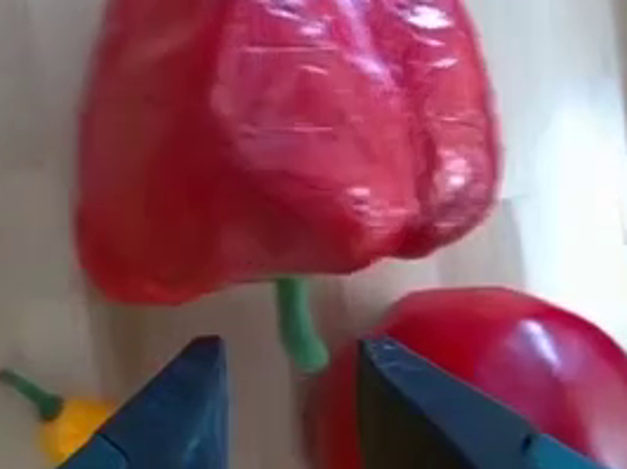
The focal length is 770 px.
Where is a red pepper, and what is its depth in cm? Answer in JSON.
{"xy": [291, 83], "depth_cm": 10.5}
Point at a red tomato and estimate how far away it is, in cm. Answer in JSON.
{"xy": [550, 366], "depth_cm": 13.9}
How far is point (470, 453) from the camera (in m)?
0.070
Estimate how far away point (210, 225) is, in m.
0.107
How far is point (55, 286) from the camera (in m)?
0.151
